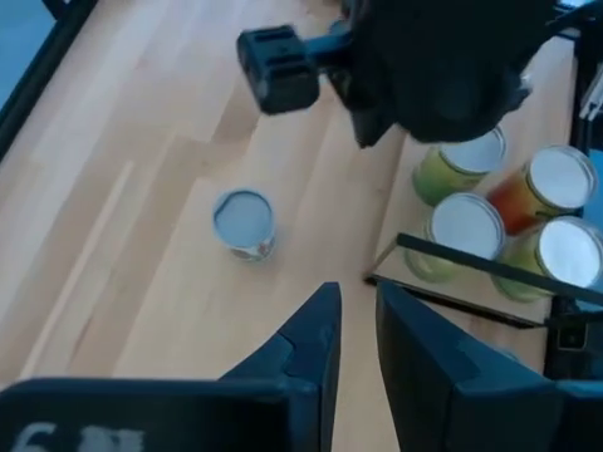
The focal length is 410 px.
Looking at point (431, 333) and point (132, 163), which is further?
point (132, 163)

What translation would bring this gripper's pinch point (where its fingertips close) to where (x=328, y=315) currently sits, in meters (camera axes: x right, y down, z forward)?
(-0.009, -0.002, -0.026)

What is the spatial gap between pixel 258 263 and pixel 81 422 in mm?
459

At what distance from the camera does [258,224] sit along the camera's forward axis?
42.7 centimetres

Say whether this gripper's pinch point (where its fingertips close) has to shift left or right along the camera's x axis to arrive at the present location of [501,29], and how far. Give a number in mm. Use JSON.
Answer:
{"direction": "right", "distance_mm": 78}

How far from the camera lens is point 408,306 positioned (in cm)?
8.8

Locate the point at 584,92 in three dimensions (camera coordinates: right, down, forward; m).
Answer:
(0.405, -0.192, 0.562)

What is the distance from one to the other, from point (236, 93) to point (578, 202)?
1.418 feet

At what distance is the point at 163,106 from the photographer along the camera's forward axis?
0.557 meters

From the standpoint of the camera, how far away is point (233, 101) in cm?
56.2

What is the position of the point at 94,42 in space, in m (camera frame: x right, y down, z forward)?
(-0.292, -0.261, 0.586)

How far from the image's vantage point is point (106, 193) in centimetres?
51.6

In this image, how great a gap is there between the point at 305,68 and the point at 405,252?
0.931 feet

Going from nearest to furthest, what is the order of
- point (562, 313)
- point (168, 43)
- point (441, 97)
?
point (441, 97), point (562, 313), point (168, 43)

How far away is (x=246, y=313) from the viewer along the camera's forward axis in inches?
18.69

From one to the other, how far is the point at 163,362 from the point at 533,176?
432 mm

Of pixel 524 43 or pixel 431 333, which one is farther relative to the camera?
pixel 524 43

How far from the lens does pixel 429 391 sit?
0.066 m

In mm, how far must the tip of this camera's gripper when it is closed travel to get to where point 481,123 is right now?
146

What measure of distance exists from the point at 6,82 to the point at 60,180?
129.9cm

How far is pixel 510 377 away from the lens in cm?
5.8

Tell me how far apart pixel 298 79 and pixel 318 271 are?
1.007 ft

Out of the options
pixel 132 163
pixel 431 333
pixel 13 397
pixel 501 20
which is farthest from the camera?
pixel 132 163

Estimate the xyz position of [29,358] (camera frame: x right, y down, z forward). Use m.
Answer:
(-0.299, 0.146, 0.454)

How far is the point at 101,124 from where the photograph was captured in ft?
1.790

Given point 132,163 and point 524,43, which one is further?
point 132,163

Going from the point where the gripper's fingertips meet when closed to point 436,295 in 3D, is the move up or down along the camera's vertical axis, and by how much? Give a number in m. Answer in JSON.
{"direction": "down", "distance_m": 0.059}
